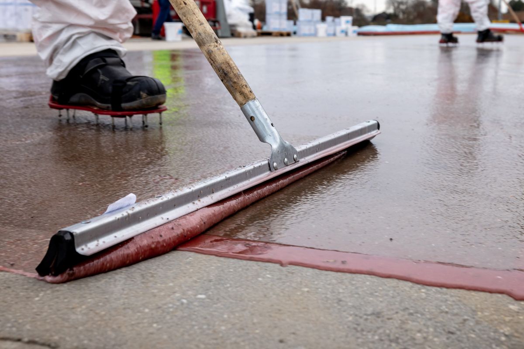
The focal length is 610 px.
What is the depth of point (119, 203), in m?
1.369
